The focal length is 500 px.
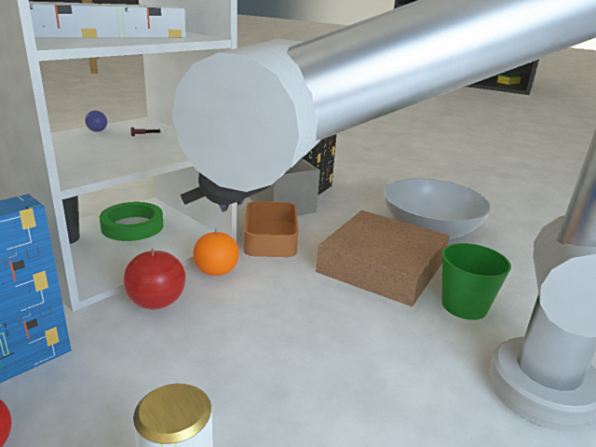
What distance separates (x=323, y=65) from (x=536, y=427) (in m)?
0.437

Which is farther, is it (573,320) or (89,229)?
(89,229)

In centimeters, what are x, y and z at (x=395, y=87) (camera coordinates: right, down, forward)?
(6.5, -9.1, 33.1)

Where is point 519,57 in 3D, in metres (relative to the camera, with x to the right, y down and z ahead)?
(0.154, -0.115, 0.345)

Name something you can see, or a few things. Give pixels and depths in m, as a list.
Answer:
- tray (271,223): 0.899 m
- ball (96,121): 0.772 m
- box (106,20): 0.620 m
- cup (470,288): 0.648 m

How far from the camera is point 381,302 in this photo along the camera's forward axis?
0.705 m

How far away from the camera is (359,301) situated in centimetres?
70.4

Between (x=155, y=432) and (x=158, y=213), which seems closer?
(x=155, y=432)

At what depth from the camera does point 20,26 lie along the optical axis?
1.620 feet

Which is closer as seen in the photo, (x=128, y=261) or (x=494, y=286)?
(x=494, y=286)

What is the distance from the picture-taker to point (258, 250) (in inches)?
31.25

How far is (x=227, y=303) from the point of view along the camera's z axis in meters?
0.682

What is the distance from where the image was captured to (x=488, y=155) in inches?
53.07

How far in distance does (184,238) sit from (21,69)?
0.363 meters

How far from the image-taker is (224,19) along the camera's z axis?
677mm

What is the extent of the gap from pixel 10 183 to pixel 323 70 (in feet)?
1.760

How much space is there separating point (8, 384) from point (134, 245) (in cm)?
29.6

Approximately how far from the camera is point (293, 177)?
0.902 meters
